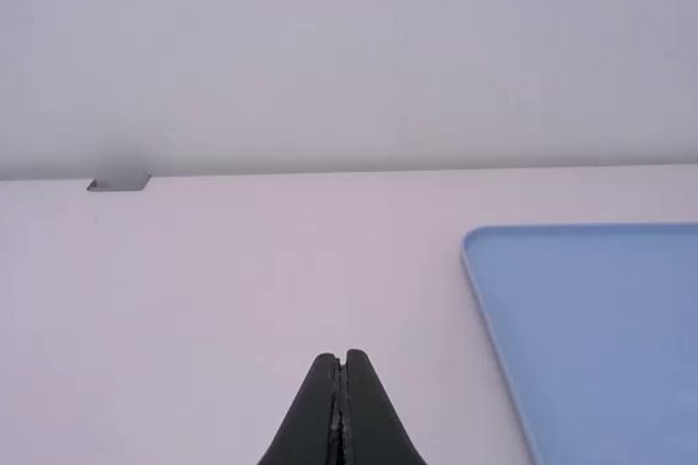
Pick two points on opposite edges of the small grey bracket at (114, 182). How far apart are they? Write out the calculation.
Actual span ≈ 6.6 cm
Opposite edges: (91, 182), (147, 182)
Span in the image = 147 − 91 = 56 px
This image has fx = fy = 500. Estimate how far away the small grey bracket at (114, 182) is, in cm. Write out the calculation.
Distance = focal length × actual span / span in the image = 500 × 6.6 / 56 = 58.9 cm
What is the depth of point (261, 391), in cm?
32.5
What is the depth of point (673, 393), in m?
0.315
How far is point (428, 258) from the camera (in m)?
0.442
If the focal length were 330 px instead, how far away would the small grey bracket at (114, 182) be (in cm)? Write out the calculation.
Distance = focal length × actual span / span in the image = 330 × 6.6 / 56 = 38.9 cm
